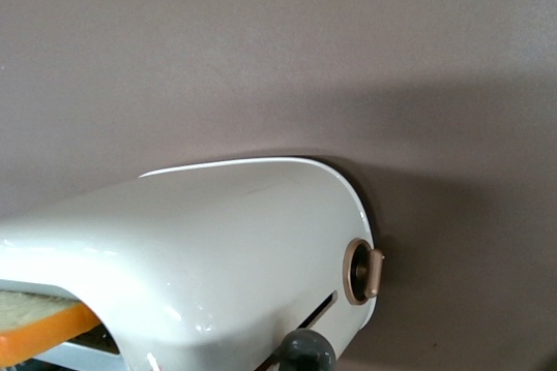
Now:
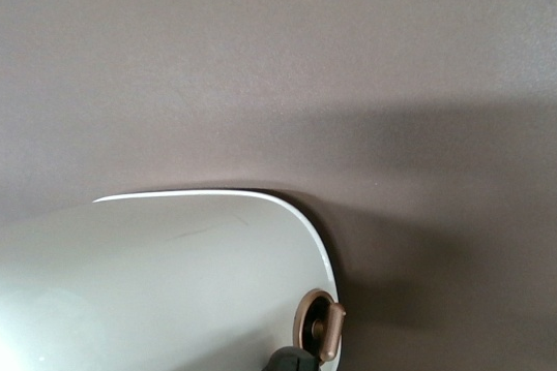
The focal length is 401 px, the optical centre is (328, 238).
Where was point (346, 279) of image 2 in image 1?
[378, 231]
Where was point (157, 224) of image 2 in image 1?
[225, 185]
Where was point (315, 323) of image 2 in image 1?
[358, 267]
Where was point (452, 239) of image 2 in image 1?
[474, 189]
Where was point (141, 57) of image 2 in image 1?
[180, 40]
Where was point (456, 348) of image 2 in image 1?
[478, 285]
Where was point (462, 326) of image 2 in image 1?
[483, 264]
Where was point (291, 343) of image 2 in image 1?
[342, 282]
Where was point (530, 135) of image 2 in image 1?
[540, 94]
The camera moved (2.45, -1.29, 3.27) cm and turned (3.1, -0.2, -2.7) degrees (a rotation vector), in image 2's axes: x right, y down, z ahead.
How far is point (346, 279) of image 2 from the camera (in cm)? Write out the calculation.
Same point in image 1: (378, 231)
Lens distortion: small
Corrected for the turn = (378, 231) rotated by (-3.1, 0.2, 2.7) degrees = (379, 255)
Shift in x = 379 − 346 = 33 px
Pixels from centre = 379 − 328 = 51 px
Depth = (focal length × move right − pixels from centre × move ahead) ÷ shift = (401 × 2.45 − 51 × 3.27) ÷ 33 = (982.45 − 166.77) ÷ 33 = 815.68 ÷ 33 = 24.7 cm
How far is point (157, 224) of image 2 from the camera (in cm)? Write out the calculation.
Same point in image 1: (225, 185)
Lens distortion: small
Corrected for the turn = (225, 185) rotated by (-3.1, 0.2, 2.7) degrees = (229, 202)
Shift in x = 229 − 157 = 72 px
Pixels from centre = 229 − 328 = -99 px
Depth = (focal length × move right − pixels from centre × move ahead) ÷ shift = (401 × 2.45 − (-99) × 3.27) ÷ 72 = (982.45 − (-323.73)) ÷ 72 = 1306.18 ÷ 72 = 18.1 cm
